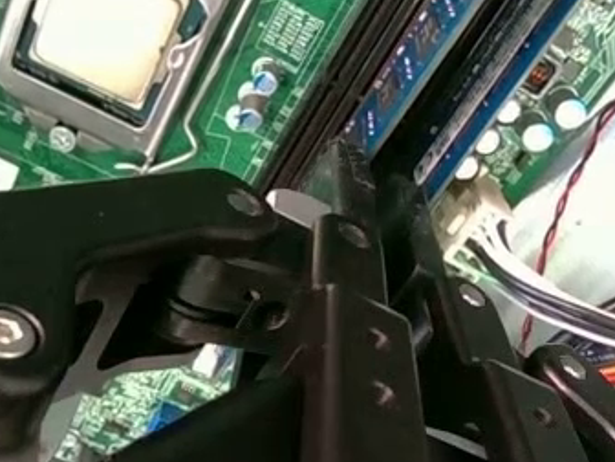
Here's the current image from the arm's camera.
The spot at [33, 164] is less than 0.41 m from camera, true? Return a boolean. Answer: True
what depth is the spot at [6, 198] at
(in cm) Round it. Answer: 9 cm.
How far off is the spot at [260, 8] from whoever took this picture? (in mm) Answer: 178 mm.
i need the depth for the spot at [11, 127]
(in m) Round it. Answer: 0.19 m.
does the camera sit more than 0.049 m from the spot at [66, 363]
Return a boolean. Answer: True
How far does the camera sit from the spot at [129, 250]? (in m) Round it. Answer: 0.10 m.
